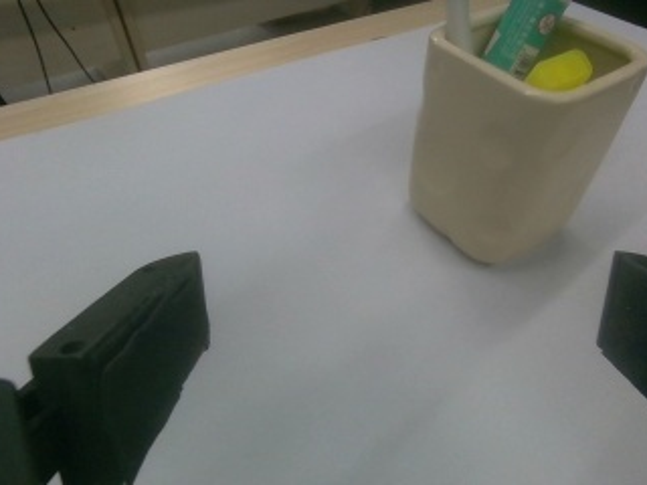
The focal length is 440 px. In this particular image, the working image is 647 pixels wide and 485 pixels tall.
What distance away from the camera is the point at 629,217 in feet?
0.873

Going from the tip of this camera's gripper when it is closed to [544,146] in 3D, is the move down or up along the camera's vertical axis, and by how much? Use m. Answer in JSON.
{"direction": "up", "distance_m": 0.048}

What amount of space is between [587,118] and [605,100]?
1.1 cm

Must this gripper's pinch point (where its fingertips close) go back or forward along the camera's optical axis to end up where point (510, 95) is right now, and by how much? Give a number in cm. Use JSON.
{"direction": "forward", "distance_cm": 5.6}

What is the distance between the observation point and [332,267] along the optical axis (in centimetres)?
24.5

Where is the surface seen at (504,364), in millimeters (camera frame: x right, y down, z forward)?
(86, 58, 203)

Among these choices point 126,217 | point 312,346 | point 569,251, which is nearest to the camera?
point 312,346

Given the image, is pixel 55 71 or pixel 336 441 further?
pixel 55 71

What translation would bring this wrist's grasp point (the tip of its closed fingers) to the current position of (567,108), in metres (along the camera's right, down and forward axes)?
(0.076, -0.060, 0.050)

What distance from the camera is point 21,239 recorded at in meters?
0.267

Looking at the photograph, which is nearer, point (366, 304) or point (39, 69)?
point (366, 304)

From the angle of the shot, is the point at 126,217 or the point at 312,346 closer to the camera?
the point at 312,346

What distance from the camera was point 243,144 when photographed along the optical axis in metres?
0.326

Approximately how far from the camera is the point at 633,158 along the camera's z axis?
0.308 metres

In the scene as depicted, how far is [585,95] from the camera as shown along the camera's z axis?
0.534ft

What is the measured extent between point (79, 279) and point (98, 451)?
0.680 ft

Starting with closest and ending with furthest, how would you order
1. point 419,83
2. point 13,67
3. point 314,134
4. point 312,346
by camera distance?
point 312,346, point 314,134, point 419,83, point 13,67

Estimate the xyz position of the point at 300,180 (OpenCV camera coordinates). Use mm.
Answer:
(-15, -41, 297)

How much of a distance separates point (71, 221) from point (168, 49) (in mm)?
1707

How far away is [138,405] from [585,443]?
18.6 centimetres

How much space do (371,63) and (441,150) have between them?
23.1cm

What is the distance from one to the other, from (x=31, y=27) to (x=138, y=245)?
123.8 centimetres

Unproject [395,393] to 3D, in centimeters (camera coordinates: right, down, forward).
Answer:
(3.3, 6.8, 19.6)

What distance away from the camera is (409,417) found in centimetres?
18.8

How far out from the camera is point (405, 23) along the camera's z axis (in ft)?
1.738

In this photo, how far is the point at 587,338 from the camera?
21.0 centimetres

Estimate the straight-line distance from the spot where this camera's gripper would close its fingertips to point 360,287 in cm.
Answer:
12.4
